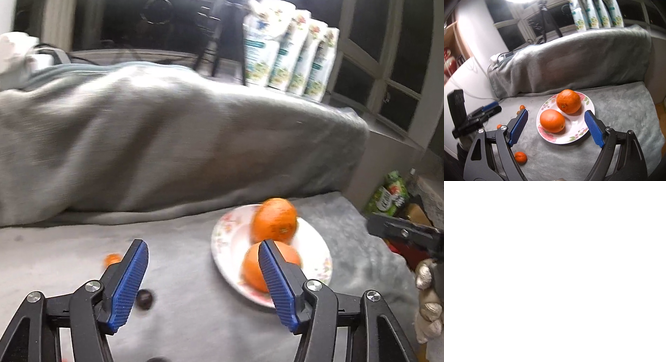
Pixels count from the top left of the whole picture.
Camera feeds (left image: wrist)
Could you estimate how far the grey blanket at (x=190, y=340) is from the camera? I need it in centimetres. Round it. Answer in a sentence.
The grey blanket at (x=190, y=340) lies at roughly 18 cm from the camera.
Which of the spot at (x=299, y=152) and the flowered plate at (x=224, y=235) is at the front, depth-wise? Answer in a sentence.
Looking at the spot at (x=299, y=152) and the flowered plate at (x=224, y=235), what sits nearer the lens is the flowered plate at (x=224, y=235).
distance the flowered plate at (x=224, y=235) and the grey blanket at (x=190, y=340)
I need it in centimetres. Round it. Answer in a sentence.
The distance of the flowered plate at (x=224, y=235) from the grey blanket at (x=190, y=340) is about 15 cm.
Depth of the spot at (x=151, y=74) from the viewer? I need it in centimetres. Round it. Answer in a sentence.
The distance from the camera to the spot at (x=151, y=74) is 23 cm.
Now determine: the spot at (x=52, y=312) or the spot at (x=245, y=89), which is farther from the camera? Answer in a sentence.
Between the spot at (x=52, y=312) and the spot at (x=245, y=89), the object deeper in the scene is the spot at (x=245, y=89).
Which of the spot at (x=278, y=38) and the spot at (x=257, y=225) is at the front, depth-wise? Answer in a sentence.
Of the spot at (x=278, y=38) and the spot at (x=257, y=225), nearest the camera position is the spot at (x=257, y=225).
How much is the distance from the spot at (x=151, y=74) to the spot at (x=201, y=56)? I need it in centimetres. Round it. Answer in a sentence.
Between the spot at (x=151, y=74) and the spot at (x=201, y=56), the distance is 13 cm.
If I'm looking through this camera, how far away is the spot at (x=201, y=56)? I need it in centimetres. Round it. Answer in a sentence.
The camera is separated from the spot at (x=201, y=56) by 32 cm.
